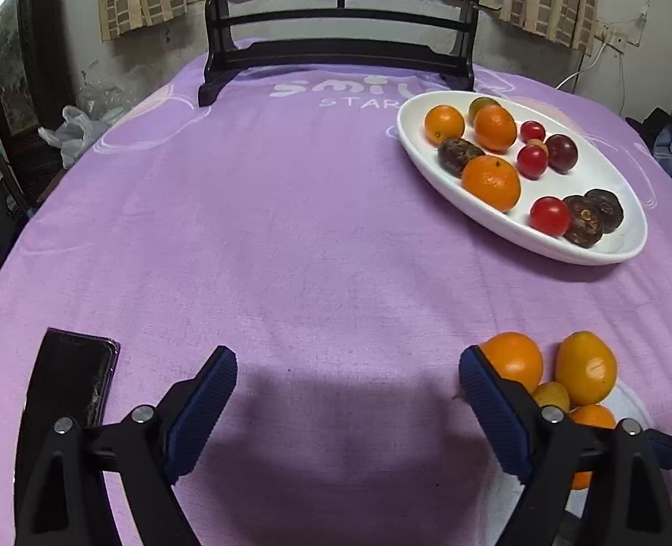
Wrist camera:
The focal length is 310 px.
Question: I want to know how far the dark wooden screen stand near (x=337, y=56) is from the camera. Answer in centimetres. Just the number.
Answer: 34.8

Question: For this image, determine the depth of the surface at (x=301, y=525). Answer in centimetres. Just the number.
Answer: 10.0

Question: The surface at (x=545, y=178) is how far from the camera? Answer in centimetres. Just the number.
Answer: 23.9

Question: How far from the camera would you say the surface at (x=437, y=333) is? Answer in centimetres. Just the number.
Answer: 15.5

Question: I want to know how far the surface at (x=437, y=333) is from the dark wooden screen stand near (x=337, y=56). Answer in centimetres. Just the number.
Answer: 38.1

